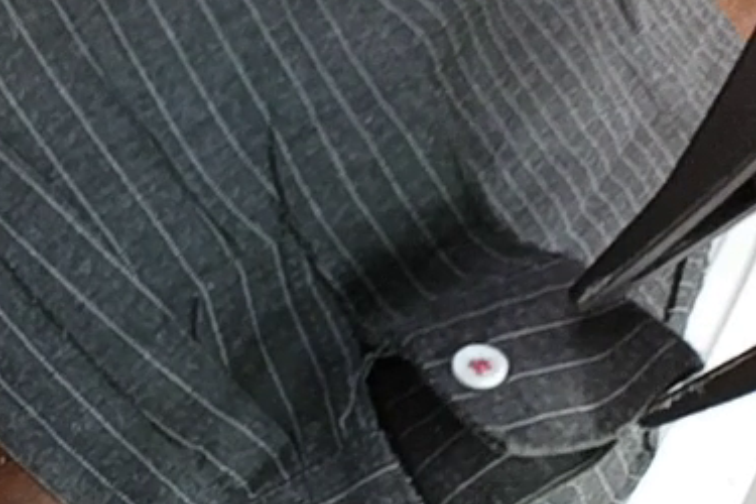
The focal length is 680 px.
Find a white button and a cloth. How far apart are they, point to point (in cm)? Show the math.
White button: at (478, 365), depth: about 14.4 cm
Cloth: at (192, 103), depth: about 16.1 cm
Gap across the image: about 9.2 cm
Depth gap = 16.1 - 14.4 = 1.7 cm
Distance = sqrt(gap across the image^2 + depth gap^2) = sqrt(9.2^2 + 1.7^2) = 9.4 cm
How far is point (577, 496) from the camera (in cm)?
21.8
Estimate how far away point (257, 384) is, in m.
0.166
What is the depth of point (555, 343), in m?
0.148
